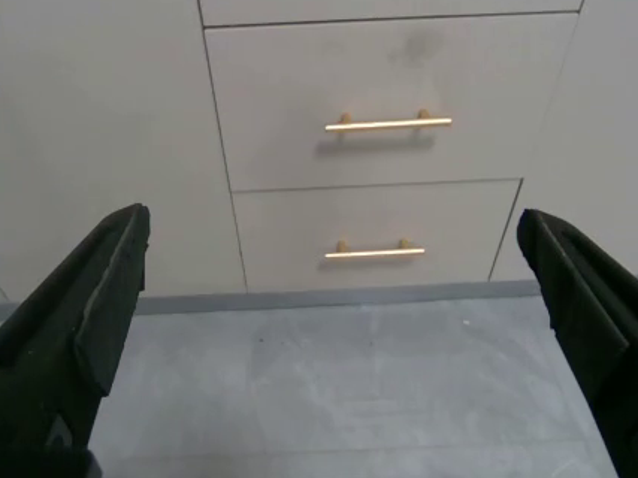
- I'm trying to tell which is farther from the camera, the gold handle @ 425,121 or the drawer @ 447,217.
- The drawer
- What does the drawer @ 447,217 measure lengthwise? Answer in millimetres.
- About 411 millimeters
